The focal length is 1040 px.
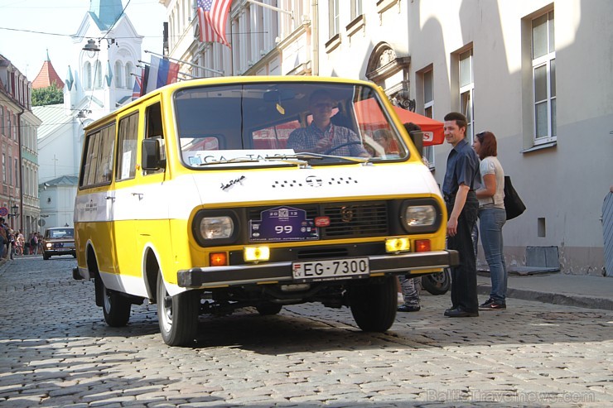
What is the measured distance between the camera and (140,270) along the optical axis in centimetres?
862

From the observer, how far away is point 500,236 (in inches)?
415

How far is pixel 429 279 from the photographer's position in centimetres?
1323

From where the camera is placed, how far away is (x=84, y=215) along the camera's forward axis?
432 inches

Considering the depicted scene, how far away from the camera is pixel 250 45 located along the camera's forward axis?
41312mm

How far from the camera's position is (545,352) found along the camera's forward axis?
23.0ft

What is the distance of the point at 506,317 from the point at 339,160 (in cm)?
277

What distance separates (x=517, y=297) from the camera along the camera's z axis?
12.5 metres

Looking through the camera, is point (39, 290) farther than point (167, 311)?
Yes

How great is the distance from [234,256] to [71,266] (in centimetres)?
2702

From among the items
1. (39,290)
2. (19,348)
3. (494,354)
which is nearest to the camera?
(494,354)

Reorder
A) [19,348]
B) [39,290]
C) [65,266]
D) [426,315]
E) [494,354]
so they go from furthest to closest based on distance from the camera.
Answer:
[65,266] → [39,290] → [426,315] → [19,348] → [494,354]

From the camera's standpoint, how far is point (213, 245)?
23.7 ft

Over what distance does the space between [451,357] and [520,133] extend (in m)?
10.8

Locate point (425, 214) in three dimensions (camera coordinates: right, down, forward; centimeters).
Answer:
(88, 8, 773)

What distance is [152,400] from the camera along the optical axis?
5.67m

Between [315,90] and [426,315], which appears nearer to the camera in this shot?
[315,90]

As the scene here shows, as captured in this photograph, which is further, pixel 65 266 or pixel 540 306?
pixel 65 266

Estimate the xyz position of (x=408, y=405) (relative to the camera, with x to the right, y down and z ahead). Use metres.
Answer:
(0.51, 1.00, 5.20)

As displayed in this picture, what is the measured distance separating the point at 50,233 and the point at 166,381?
42.7 m

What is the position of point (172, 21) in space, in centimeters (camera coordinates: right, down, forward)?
(-851, -1159, 6631)

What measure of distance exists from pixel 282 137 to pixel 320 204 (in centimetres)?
83

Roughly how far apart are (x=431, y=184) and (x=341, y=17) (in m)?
21.0
